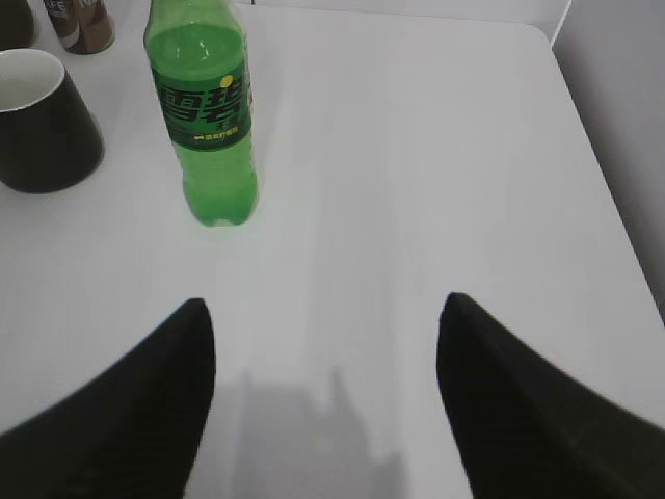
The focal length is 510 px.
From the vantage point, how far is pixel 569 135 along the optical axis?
49.9 centimetres

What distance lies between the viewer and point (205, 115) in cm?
31.6

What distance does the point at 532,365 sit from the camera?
89mm

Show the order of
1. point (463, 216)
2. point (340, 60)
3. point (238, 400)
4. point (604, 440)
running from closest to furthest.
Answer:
point (604, 440) → point (238, 400) → point (463, 216) → point (340, 60)

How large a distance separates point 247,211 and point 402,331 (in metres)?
0.156

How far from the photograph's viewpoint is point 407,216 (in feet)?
1.417

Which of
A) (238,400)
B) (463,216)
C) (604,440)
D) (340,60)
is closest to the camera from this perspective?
(604,440)

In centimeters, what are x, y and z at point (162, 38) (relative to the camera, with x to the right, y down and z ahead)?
(-9.5, -10.5, 28.2)

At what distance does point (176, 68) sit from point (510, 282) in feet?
0.924

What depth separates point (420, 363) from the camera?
1.159 feet

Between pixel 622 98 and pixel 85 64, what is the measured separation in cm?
55.7

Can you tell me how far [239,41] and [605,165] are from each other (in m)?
0.412

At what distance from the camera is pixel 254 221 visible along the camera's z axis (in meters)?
0.424

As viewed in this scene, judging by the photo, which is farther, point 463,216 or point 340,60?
point 340,60

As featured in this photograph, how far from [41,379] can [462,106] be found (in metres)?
0.435

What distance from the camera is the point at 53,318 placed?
366 millimetres

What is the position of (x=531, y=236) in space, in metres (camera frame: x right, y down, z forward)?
(0.163, 0.005, 0.423)

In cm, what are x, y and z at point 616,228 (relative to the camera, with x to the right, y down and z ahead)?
(23.6, -0.2, 43.1)

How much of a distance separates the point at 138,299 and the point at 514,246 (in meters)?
0.295

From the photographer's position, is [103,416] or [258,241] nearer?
[103,416]

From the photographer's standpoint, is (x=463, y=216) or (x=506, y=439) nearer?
(x=506, y=439)

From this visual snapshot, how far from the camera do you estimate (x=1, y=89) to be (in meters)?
0.382

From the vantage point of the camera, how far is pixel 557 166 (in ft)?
1.552
